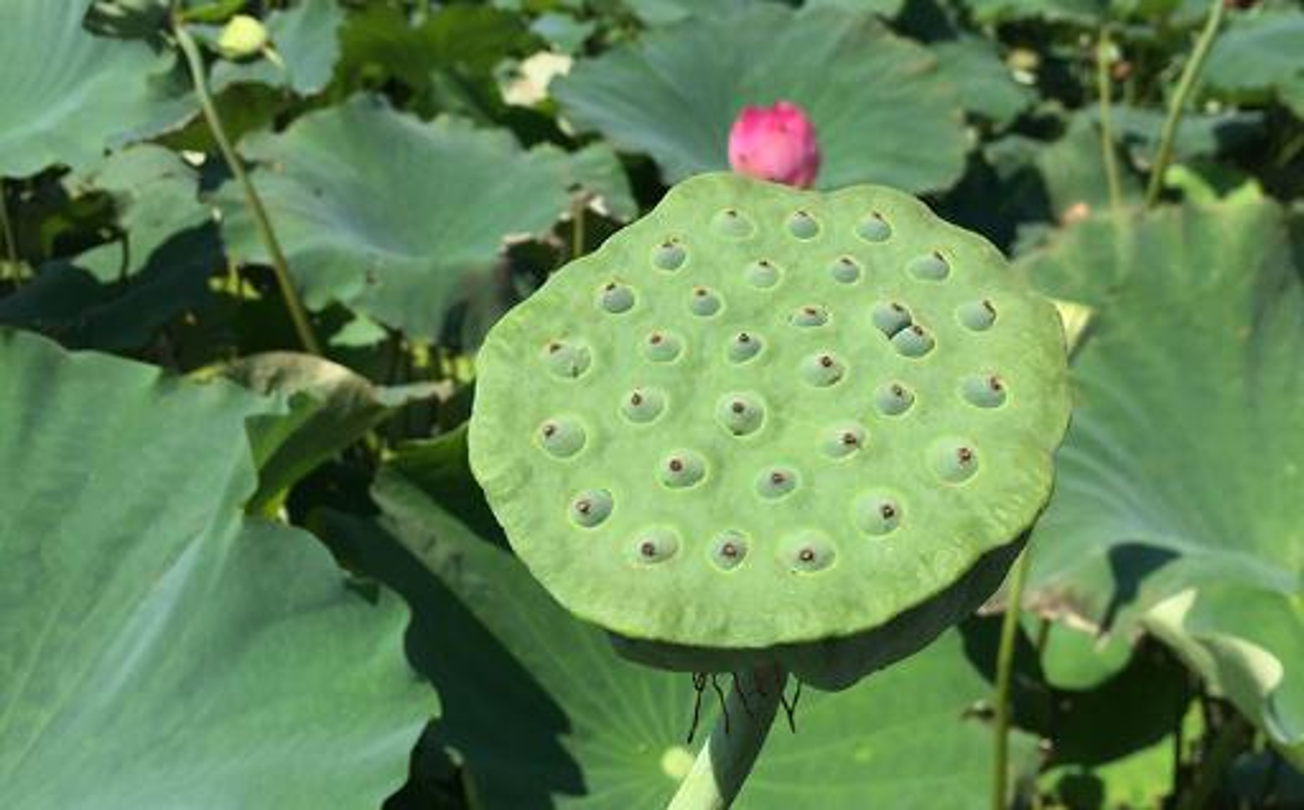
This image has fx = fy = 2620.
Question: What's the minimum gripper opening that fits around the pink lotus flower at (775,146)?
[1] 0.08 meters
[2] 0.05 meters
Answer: [1]

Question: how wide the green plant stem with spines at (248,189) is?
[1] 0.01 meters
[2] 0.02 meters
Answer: [1]

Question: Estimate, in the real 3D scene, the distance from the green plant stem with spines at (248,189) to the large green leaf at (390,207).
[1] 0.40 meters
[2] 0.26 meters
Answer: [1]

